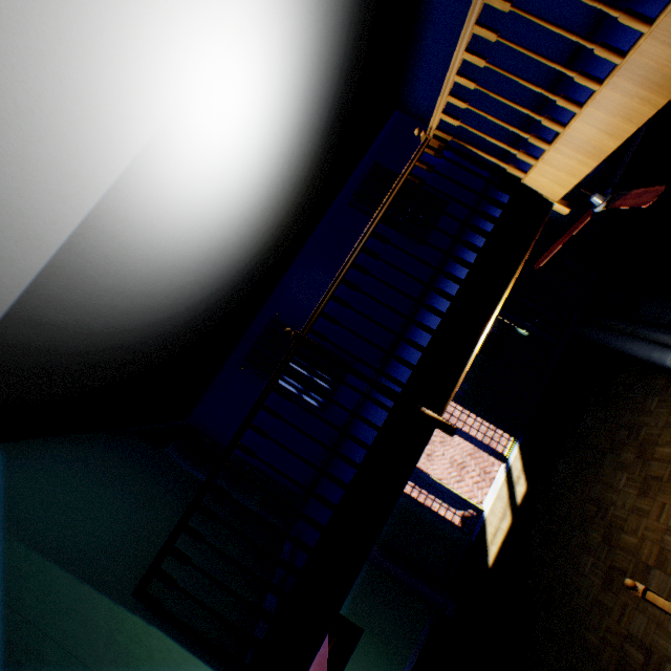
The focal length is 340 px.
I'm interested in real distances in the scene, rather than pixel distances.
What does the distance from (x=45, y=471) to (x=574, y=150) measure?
5.73m

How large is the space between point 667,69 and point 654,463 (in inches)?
183

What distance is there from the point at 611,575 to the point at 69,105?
7.27m

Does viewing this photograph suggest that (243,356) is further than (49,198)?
Yes

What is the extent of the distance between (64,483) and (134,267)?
232 cm

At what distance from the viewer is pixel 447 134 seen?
334cm

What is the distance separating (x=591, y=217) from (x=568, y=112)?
6730mm

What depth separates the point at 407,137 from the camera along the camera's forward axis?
30.0ft

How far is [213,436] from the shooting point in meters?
7.58

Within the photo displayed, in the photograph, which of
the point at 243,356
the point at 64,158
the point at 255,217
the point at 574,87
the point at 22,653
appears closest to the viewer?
the point at 22,653

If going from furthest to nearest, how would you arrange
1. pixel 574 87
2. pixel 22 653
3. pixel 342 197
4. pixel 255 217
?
pixel 342 197 > pixel 255 217 > pixel 574 87 > pixel 22 653

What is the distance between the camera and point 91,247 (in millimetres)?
3121

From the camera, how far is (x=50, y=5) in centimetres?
200

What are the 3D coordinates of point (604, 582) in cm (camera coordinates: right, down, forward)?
(338, 310, 422)

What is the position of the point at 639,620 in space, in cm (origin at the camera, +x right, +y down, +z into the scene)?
(332, 311, 367)

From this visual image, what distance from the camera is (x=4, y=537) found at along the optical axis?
8.07 ft

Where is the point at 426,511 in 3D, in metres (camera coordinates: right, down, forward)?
(2.00, 3.86, 7.38)

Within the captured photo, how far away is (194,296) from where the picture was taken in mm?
5152

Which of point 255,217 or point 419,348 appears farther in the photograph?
point 255,217

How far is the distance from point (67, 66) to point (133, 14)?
0.64 m

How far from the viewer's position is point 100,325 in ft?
12.2

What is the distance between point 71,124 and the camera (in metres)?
2.44

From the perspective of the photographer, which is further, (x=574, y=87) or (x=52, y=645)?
(x=574, y=87)
